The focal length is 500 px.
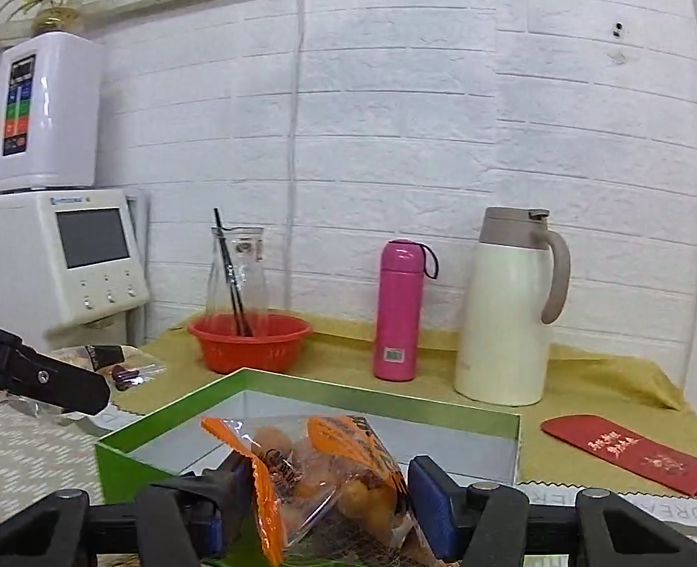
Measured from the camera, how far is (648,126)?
2.116 ft

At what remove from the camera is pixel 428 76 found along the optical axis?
732mm

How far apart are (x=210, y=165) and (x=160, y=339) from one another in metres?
0.32

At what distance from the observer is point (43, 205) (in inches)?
26.67

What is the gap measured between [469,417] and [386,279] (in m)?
0.32

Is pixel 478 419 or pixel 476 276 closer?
pixel 478 419

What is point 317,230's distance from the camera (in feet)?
2.65

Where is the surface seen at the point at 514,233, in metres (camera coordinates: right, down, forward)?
(0.213, -0.068, 0.624)

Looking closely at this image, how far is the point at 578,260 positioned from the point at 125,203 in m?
0.78

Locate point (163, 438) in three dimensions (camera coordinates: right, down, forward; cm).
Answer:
(-15.3, 12.5, 38.1)

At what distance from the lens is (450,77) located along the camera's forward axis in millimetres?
724

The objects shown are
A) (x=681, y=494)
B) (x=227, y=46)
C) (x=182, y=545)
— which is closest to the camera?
(x=182, y=545)

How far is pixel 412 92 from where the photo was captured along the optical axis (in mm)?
743

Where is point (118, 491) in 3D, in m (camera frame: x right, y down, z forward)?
(-0.162, 0.143, 0.304)

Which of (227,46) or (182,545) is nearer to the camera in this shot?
(182,545)

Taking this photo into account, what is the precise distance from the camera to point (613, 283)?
68.7cm

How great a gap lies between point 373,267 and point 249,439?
26.09 inches

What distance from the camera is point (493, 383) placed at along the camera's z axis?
2.089ft

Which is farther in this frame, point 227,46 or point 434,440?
point 227,46

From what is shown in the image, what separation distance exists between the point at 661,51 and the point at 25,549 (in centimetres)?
88.9

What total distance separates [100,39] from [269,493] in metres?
1.08

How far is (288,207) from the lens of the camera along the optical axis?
32.21 inches

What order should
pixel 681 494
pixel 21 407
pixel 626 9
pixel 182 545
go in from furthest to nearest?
pixel 626 9
pixel 21 407
pixel 681 494
pixel 182 545
